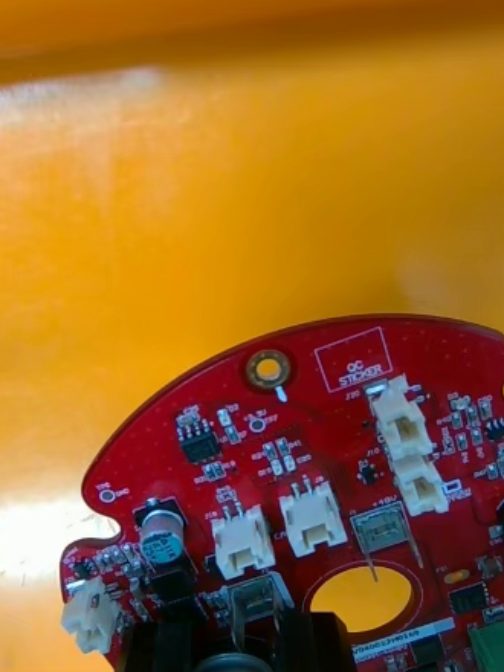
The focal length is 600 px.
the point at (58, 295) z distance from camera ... 158 mm
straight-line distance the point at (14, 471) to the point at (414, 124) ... 147 mm
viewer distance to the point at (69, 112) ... 142 mm
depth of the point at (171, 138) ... 146 mm
